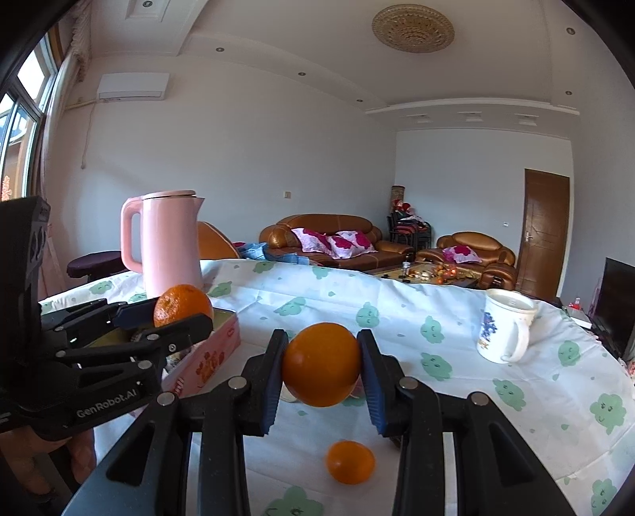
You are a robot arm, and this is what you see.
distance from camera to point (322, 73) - 2.4 meters.
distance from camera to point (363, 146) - 3.8 meters.
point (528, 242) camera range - 2.8 meters.
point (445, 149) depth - 3.6 meters.
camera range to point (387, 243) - 3.6 meters.
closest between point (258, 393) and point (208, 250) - Point (258, 393).
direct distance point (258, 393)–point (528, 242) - 4.4 meters.
